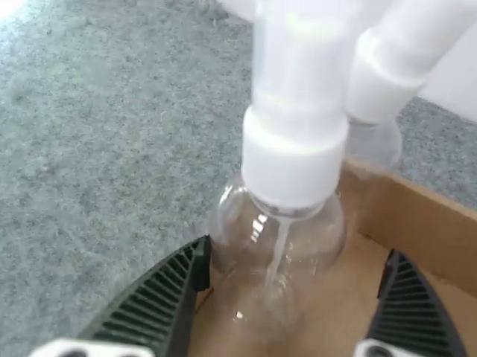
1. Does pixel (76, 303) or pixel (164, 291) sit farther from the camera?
pixel (76, 303)
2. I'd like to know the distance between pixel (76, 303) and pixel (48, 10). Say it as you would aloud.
thirty-two centimetres
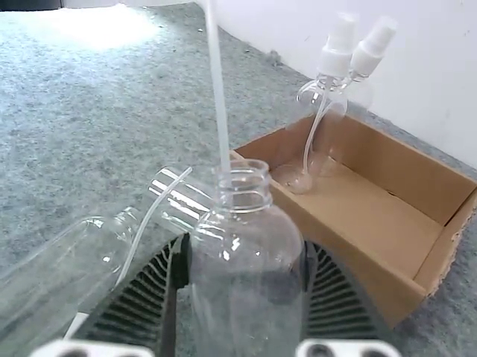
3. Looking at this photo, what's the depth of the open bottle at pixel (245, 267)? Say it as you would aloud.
twelve centimetres
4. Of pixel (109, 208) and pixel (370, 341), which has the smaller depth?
pixel (370, 341)
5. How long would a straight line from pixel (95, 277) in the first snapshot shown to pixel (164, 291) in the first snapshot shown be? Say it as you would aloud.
ten centimetres
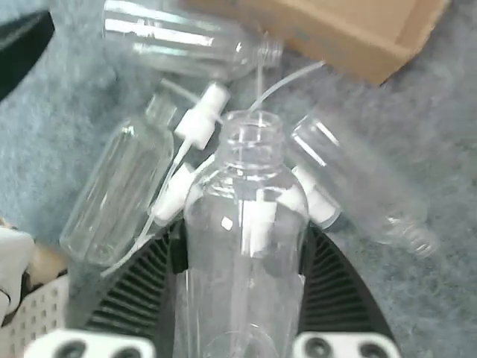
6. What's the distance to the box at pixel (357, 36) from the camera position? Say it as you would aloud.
nineteen centimetres
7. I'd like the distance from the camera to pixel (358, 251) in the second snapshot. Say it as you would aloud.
twenty centimetres
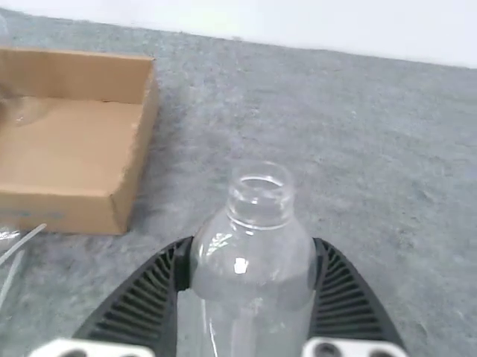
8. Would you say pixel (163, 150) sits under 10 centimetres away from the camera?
no
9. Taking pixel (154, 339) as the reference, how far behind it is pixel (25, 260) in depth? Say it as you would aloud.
fifteen centimetres
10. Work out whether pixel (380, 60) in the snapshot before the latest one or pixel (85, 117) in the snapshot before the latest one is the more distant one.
pixel (85, 117) in the snapshot before the latest one
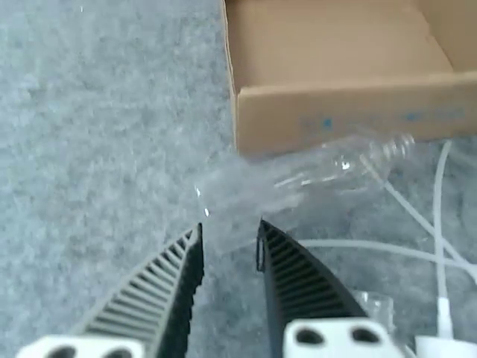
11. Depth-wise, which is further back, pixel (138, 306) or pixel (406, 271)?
pixel (406, 271)
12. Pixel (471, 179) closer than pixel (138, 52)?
yes
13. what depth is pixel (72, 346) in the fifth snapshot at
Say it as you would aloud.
seven centimetres
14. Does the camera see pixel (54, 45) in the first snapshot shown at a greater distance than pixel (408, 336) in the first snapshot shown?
yes
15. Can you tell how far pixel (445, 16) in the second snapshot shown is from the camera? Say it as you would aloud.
thirty-seven centimetres
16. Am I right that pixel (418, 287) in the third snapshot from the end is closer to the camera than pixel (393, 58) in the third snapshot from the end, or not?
no
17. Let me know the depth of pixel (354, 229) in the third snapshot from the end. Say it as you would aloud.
twenty-three centimetres
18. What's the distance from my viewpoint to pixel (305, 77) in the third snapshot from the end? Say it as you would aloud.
twenty-four centimetres
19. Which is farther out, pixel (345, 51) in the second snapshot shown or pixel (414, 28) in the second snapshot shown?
pixel (414, 28) in the second snapshot shown
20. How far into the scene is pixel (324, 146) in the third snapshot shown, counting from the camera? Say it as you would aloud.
twenty-three centimetres
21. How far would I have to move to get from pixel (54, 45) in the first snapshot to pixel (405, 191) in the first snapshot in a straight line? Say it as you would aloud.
thirty-two centimetres
